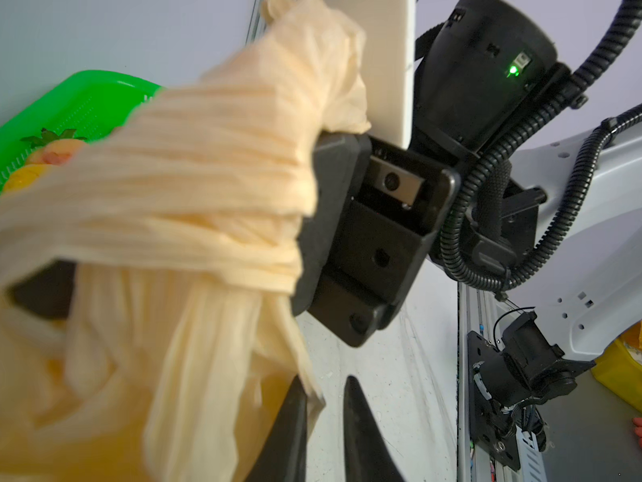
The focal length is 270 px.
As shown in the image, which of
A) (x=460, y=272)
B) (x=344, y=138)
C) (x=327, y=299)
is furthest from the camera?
(x=460, y=272)

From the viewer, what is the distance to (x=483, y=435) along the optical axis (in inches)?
14.49

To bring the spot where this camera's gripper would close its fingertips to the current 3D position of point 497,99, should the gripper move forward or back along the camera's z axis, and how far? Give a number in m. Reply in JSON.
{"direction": "forward", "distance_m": 0.023}

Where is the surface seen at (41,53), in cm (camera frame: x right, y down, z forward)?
(-38.3, -24.0, 37.9)

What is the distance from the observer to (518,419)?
0.40 m

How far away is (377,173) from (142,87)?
489 millimetres

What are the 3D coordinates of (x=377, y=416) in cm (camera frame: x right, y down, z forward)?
(6.8, 19.8, 32.8)

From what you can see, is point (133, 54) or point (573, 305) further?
point (133, 54)

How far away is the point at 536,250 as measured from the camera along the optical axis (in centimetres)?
16.3

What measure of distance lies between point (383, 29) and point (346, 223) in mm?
57

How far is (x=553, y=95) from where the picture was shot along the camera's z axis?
0.11 metres

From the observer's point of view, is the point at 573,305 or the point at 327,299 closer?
the point at 327,299

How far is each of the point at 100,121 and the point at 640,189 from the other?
1.951 ft

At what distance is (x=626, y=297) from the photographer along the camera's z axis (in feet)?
0.89

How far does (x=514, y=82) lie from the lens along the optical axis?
113mm

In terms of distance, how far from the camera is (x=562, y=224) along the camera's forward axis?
15.7 cm

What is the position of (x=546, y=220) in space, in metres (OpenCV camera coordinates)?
(0.143, -0.012, 0.167)

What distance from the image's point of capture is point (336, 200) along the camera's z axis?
89mm

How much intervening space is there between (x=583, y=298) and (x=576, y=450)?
29.6 cm

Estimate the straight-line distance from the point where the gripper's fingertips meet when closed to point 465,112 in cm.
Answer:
12.8

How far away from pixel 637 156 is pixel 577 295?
21.9 centimetres

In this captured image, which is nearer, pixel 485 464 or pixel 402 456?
pixel 402 456

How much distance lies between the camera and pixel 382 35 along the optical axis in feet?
0.27

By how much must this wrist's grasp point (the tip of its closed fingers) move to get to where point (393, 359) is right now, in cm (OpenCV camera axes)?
(10.4, 11.3, 30.2)

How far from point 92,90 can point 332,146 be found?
467 mm

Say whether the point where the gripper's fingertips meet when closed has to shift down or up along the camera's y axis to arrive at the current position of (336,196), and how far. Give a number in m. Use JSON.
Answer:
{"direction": "up", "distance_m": 0.063}

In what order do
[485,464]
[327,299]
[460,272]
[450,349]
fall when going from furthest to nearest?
1. [450,349]
2. [485,464]
3. [460,272]
4. [327,299]
